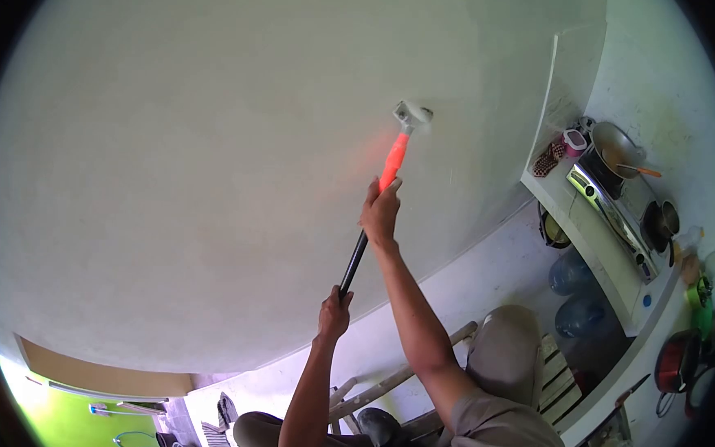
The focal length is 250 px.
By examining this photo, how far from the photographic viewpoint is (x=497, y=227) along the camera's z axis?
165.6cm

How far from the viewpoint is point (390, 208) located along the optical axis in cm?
47.6

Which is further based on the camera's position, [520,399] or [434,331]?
[434,331]

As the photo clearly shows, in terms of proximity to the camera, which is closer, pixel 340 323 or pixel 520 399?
pixel 520 399

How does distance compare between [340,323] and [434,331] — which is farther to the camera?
[340,323]

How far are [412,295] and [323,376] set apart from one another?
0.773ft

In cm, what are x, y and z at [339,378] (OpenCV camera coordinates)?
(-13.1, 112.5, 156.6)

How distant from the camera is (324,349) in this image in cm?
46.3

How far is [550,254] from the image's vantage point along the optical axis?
1.37 metres

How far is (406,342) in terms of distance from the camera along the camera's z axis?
41.0 centimetres

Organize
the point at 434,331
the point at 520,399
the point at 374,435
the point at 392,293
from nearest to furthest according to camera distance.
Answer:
the point at 520,399 < the point at 434,331 < the point at 392,293 < the point at 374,435

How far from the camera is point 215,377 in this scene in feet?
6.40

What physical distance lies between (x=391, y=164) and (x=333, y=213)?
190 millimetres

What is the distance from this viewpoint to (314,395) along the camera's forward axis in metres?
0.37

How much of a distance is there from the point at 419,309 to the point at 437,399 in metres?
0.16

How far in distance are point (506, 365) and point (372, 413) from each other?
49.4cm

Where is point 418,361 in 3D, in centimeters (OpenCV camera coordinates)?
(10.6, 24.0, 37.9)

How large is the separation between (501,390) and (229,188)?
0.56 metres

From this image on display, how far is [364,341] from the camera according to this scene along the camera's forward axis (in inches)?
62.85

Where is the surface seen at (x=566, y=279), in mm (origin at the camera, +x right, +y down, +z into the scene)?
(1332, 359, 1153)

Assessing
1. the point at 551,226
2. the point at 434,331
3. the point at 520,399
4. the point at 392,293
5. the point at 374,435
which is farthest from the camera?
the point at 551,226

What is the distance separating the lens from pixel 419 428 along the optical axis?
1.825 feet

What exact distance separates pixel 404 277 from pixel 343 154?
251mm
